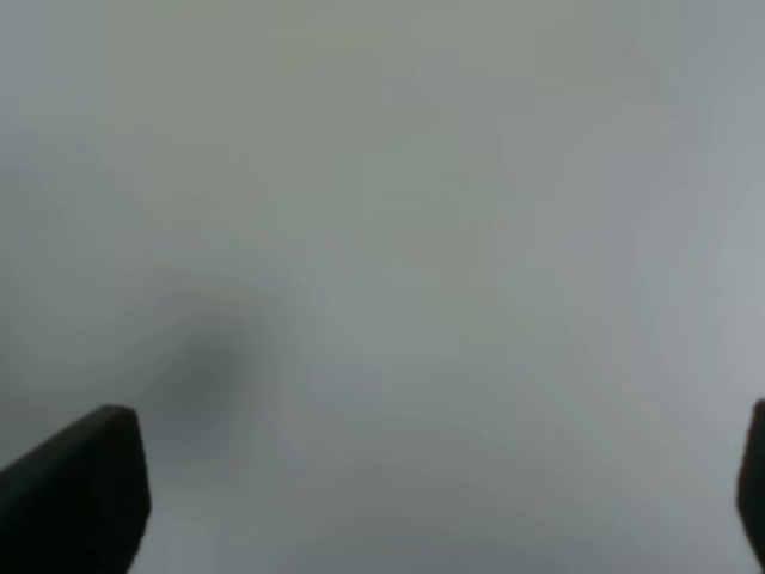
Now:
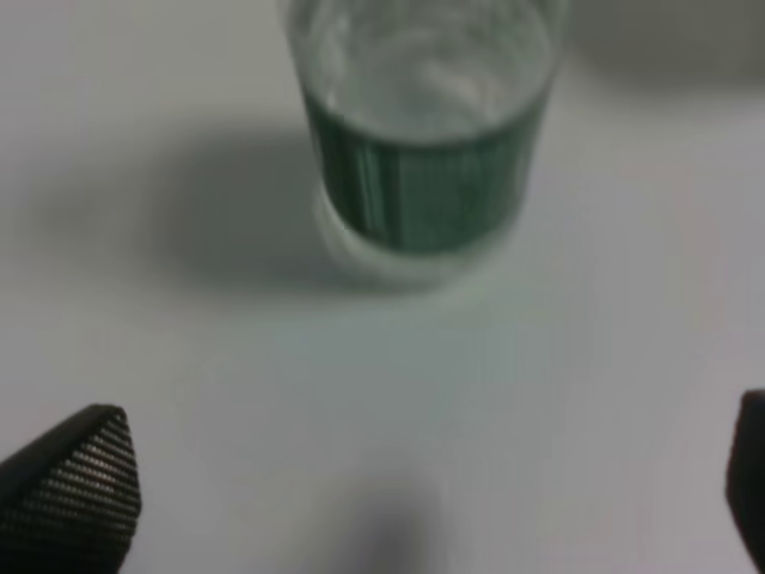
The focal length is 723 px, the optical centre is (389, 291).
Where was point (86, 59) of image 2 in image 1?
out of view
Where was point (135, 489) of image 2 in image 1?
on the gripper
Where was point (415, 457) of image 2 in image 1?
[664, 202]
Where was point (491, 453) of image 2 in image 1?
[713, 209]
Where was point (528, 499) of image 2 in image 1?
[730, 240]
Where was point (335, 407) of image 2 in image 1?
[619, 161]
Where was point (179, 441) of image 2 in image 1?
[520, 163]
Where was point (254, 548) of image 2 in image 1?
[556, 233]
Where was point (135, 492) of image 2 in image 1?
on the gripper
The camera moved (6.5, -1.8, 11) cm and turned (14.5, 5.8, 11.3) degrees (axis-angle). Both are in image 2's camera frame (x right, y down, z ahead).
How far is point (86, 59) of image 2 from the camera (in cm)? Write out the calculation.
In image 1: out of view, so can't triangulate
Depth ≈ 20.3 cm
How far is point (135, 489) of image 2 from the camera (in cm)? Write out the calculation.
In image 1: it moves with the camera, so can't triangulate
Depth ≈ 12.5 cm
